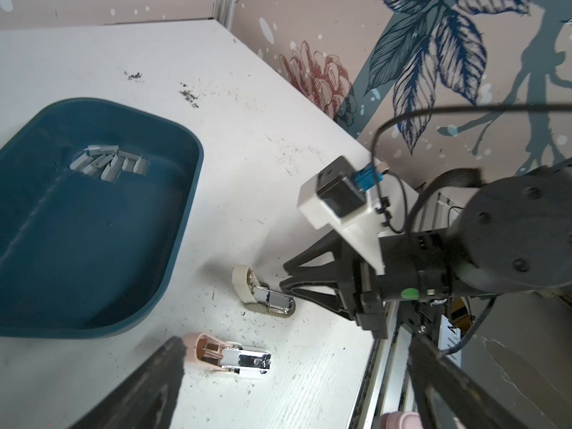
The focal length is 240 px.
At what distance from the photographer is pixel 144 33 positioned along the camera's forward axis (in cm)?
50.9

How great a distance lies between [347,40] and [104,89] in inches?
19.75

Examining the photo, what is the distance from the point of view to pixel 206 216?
1.132 ft

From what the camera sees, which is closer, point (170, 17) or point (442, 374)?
point (442, 374)

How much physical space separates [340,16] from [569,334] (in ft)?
2.747

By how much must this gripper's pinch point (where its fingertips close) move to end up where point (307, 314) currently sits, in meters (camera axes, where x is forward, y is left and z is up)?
(0.230, -0.026, -0.075)

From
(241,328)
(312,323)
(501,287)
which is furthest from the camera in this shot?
(312,323)

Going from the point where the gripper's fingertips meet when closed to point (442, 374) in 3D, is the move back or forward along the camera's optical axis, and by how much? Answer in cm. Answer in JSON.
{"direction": "back", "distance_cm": 2.2}

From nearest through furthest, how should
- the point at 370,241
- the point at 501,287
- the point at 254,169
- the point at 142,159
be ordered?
the point at 501,287 → the point at 370,241 → the point at 142,159 → the point at 254,169

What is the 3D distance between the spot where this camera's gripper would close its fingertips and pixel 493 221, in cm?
12.7

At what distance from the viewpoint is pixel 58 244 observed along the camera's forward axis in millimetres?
261

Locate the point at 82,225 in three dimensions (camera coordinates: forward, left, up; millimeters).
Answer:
(279, 226, -11)

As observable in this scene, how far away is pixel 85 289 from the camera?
25.1 cm

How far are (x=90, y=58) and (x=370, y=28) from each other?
0.542m

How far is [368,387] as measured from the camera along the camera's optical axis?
1.008 ft

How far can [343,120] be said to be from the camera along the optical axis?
66.9 cm

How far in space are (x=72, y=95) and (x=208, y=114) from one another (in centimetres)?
19.3

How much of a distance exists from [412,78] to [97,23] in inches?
26.19

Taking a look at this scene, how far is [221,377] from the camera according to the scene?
0.256m

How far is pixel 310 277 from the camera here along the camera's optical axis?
0.233 m

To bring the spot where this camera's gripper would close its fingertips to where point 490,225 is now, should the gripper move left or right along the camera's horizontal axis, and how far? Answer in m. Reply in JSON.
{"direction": "right", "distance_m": 0.112}

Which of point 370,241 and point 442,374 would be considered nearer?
point 442,374

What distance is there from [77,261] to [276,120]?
407 mm

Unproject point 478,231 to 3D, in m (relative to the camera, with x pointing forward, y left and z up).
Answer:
(0.133, -0.110, -0.009)

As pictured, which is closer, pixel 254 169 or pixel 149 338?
pixel 149 338

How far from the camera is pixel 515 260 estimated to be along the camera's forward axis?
0.408 feet

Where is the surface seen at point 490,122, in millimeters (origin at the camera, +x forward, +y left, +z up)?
(490, -434, 182)
